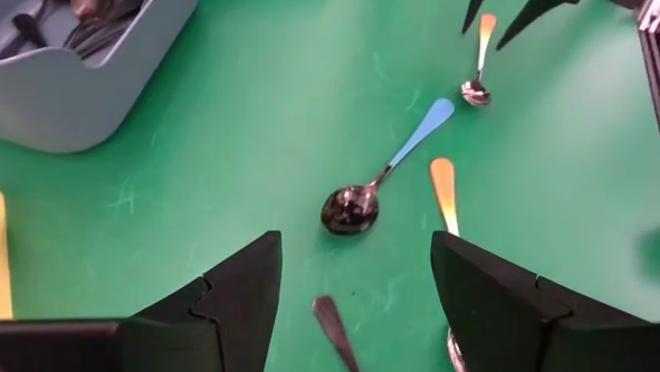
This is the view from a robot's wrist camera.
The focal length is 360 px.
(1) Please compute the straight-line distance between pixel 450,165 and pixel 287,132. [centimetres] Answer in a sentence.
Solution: I get 15.2 centimeters.
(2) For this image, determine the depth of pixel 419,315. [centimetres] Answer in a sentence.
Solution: That's 26.6 centimeters.
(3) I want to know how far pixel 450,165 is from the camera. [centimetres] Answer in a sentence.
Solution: It's roughly 33.2 centimeters from the lens.
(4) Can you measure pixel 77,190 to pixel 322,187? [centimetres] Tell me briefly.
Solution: About 19.6 centimeters apart.
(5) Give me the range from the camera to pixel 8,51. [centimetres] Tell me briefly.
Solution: 32.5 centimeters, roughly.
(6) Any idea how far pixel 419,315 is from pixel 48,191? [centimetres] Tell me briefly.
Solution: Somewhere around 30.2 centimeters.
